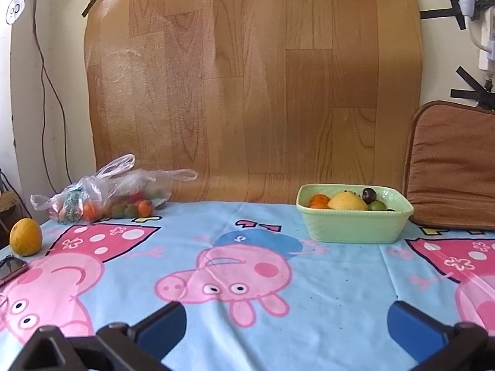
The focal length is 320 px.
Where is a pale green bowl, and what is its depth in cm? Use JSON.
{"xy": [331, 226], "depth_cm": 43.6}
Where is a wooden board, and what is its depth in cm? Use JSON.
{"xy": [241, 71], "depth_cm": 57.7}
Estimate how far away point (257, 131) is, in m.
0.628
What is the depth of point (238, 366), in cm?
24.2
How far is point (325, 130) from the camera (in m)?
0.617
